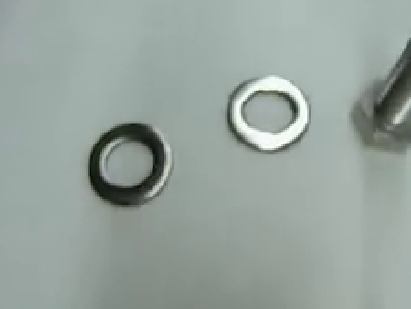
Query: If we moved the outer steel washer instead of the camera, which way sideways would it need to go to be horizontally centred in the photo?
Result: Left.
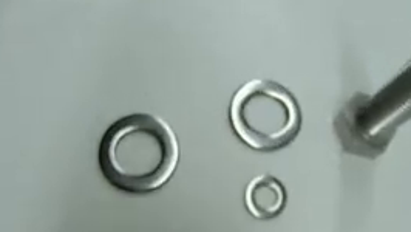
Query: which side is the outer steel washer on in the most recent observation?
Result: Left.
